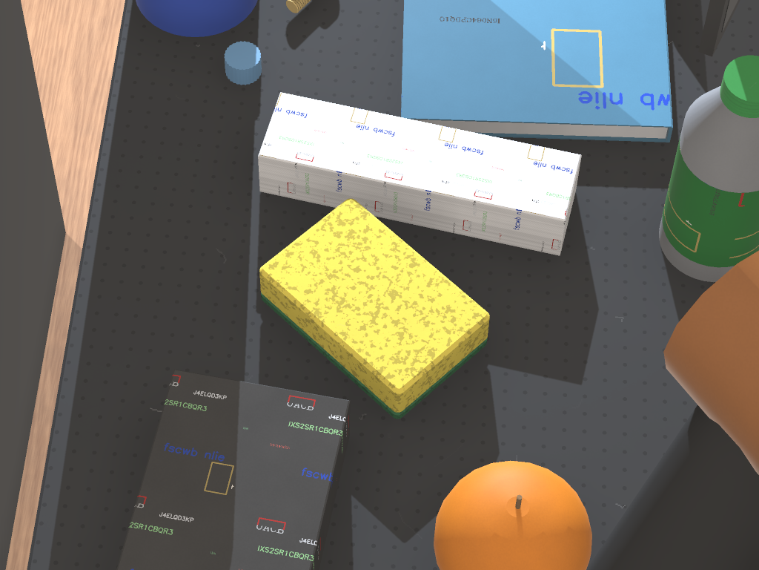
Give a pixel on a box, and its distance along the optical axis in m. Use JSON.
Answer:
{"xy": [419, 173], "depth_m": 1.150}

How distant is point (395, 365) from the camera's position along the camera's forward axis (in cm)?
109.0

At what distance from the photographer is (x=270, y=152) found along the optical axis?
1.156 m

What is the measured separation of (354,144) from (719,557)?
470 mm

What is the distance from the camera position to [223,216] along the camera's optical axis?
1175 millimetres

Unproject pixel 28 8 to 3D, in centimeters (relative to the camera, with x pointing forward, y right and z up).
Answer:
(235.5, -39.5, 31.1)

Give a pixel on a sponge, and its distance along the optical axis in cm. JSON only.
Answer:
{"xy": [374, 307], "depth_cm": 110.9}

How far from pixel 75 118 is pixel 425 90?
1126 millimetres

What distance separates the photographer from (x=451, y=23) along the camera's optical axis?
123.4 centimetres

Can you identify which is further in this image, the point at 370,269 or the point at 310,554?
the point at 370,269

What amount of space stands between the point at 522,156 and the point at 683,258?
0.105 meters

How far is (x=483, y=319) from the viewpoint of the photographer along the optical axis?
1107mm

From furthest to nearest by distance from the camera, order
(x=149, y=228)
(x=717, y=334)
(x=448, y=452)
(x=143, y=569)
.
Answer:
(x=149, y=228) → (x=448, y=452) → (x=143, y=569) → (x=717, y=334)

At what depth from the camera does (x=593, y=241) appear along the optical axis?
1170 mm

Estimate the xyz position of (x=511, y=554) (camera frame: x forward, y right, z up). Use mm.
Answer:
(993, 62, -127)

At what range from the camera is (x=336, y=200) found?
1.173m

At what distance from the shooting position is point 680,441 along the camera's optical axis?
2.449ft

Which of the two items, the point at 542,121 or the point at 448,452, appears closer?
the point at 448,452

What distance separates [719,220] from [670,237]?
47mm
